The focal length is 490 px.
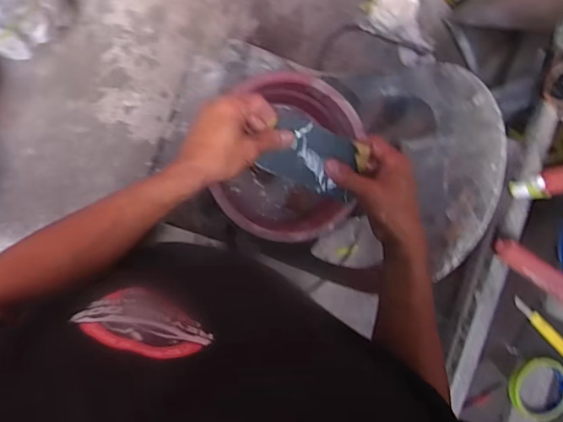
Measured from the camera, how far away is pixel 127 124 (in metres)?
1.429

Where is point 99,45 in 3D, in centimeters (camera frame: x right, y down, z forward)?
(-51.4, -46.5, 139.8)

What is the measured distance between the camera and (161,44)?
1.446 metres

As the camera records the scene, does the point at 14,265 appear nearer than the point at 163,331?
No

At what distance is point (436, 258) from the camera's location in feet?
2.409

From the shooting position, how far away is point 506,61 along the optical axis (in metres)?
1.562

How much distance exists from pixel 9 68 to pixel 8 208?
0.385 m

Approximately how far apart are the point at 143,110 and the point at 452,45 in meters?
0.980

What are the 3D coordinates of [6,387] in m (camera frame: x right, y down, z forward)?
(-0.123, 0.079, 0.218)

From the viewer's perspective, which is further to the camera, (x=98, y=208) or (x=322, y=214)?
(x=322, y=214)

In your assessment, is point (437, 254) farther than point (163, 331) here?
Yes

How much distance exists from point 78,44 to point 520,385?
1347 millimetres

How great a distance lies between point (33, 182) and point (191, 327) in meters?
1.284

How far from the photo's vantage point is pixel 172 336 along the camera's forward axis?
289 millimetres

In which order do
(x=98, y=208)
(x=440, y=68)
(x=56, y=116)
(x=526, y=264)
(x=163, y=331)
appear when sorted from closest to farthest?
(x=163, y=331) < (x=98, y=208) < (x=526, y=264) < (x=440, y=68) < (x=56, y=116)

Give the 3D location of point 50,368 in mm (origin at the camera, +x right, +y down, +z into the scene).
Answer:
(-115, 78, 242)

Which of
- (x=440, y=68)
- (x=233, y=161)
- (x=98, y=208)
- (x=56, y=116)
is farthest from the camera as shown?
(x=56, y=116)

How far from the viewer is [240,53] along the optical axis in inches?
39.67

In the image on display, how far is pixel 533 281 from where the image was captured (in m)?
0.717

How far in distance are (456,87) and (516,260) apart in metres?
0.282

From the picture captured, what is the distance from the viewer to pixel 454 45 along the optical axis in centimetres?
154.8

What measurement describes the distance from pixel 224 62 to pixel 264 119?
0.514 m

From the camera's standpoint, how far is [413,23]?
5.073ft
